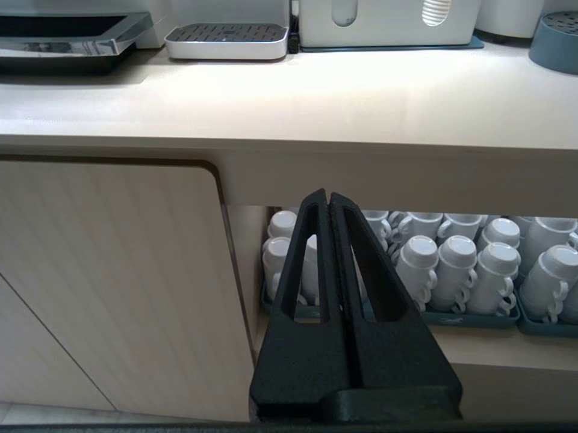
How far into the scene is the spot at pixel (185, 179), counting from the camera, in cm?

The depth is 47.4 cm.

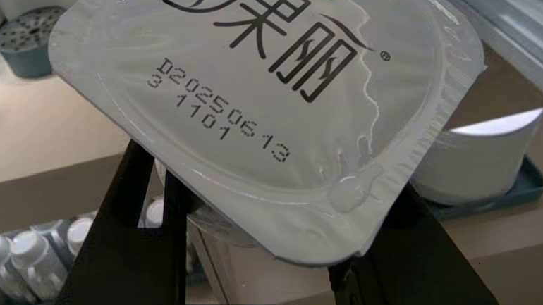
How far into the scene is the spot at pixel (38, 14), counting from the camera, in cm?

The depth is 65.4 cm.

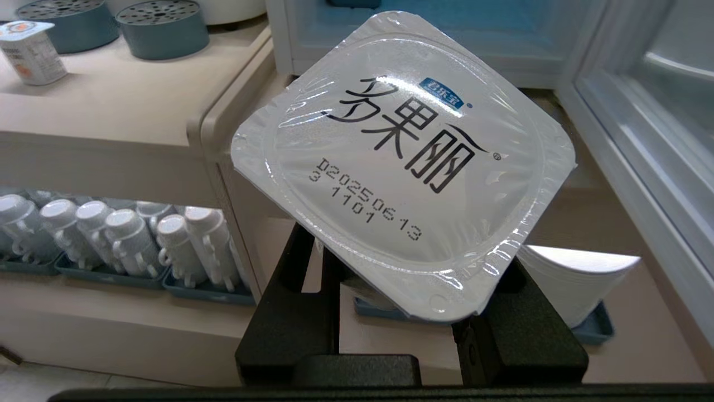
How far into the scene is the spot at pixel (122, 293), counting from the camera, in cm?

The depth is 80.5 cm.

